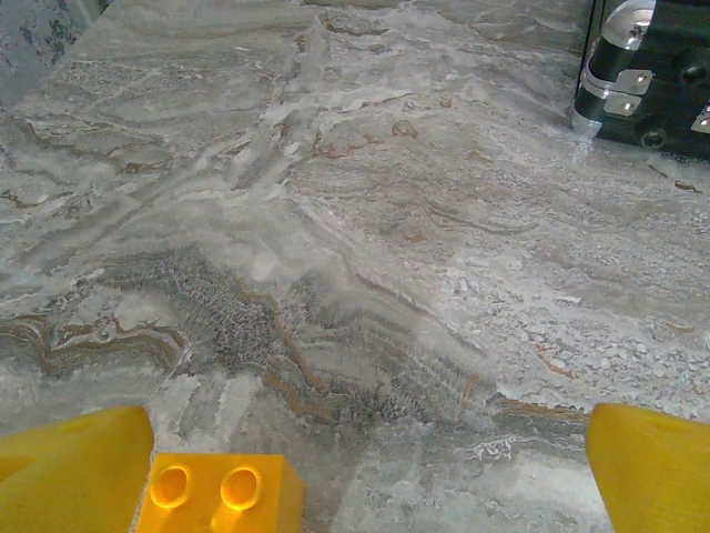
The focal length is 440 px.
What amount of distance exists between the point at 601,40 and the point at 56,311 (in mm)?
263

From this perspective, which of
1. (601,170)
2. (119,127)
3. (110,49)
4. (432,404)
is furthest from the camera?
(110,49)

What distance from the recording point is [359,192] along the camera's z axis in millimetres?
210

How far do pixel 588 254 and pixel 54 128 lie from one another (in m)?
0.29

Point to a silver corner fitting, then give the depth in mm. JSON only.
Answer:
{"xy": [629, 24], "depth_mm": 181}

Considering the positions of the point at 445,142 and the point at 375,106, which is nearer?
the point at 445,142

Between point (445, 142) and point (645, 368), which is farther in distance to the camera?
point (445, 142)

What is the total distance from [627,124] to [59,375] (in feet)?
0.88

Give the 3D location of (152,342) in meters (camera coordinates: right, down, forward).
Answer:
(-0.080, 0.029, 0.167)

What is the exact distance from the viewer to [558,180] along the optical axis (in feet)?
0.69

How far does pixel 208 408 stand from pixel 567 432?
12.2cm

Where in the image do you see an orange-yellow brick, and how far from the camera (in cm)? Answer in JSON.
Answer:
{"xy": [219, 494], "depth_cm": 9.9}

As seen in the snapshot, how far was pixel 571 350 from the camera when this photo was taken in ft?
0.52

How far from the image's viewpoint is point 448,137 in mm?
231

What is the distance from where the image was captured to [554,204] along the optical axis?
0.20 m

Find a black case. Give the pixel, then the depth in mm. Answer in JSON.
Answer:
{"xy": [666, 111], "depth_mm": 196}

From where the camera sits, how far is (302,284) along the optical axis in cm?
18.0

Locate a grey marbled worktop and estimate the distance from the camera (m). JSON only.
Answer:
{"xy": [333, 222], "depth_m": 0.200}

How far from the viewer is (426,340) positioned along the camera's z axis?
163 millimetres

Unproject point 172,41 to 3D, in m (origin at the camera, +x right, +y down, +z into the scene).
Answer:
(-0.131, -0.157, 0.301)

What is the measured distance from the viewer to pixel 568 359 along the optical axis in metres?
0.16
